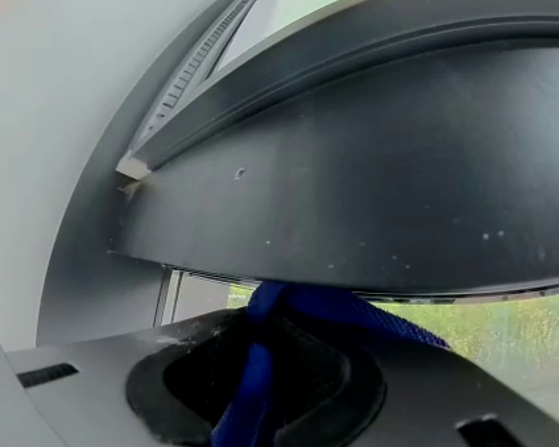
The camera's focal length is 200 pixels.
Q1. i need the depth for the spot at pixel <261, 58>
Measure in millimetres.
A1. The depth is 64 mm.

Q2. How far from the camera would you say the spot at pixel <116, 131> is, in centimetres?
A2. Estimated at 14.0 cm.

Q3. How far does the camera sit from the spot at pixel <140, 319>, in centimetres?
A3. The spot at pixel <140, 319> sits about 15.3 cm away.

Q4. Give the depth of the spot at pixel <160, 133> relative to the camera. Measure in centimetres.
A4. Somewhere near 10.4 cm.

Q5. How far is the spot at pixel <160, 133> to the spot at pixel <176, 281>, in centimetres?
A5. About 14.9 cm apart.

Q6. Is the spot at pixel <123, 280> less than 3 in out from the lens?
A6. no

